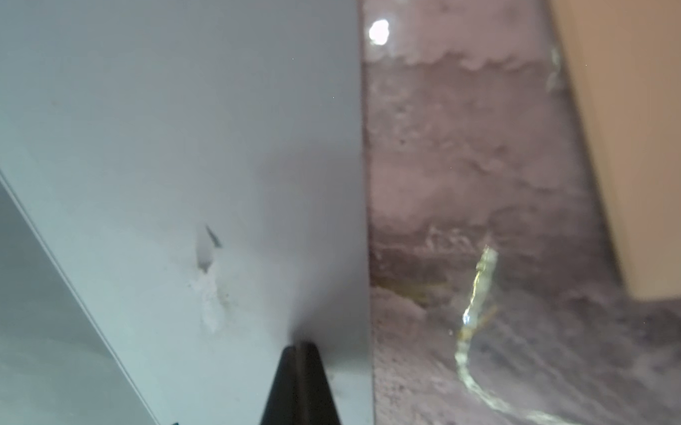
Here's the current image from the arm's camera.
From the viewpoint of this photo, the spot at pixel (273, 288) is 88 mm away.
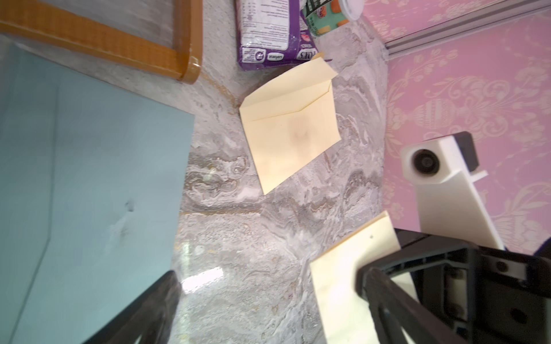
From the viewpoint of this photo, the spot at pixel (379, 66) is 534 mm away.
